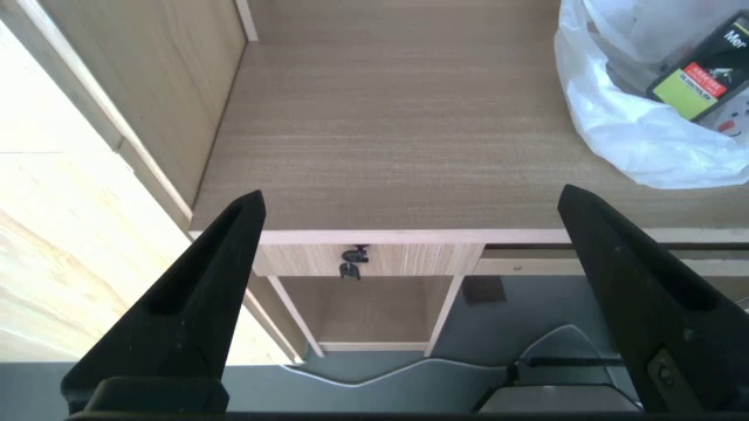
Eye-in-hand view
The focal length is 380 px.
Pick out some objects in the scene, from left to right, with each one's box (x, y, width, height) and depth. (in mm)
white plastic bag: [555, 0, 194, 188]; 384 mm
black product package: [647, 11, 102, 111]; 376 mm

